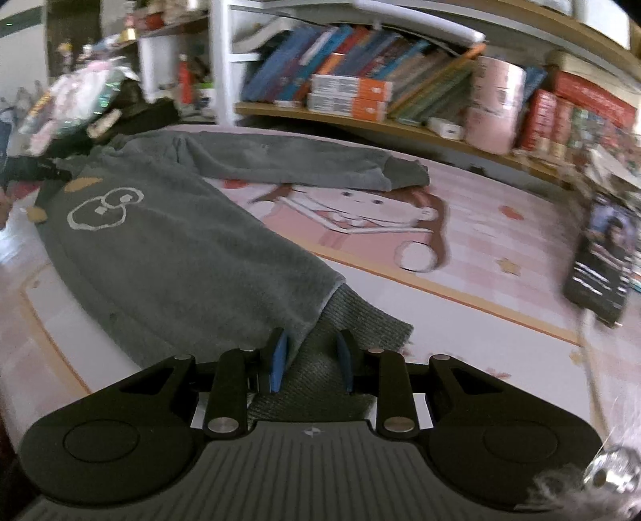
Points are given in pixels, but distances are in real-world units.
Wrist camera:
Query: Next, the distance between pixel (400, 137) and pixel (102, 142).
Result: 0.697 m
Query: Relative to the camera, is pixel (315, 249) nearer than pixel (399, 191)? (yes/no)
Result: yes
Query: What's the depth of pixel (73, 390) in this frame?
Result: 0.135 m
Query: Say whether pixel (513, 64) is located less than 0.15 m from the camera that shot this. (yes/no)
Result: no
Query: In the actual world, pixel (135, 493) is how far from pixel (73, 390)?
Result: 0.166 m
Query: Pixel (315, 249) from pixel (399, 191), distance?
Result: 0.165 m
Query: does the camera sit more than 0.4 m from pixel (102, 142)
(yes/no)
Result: yes
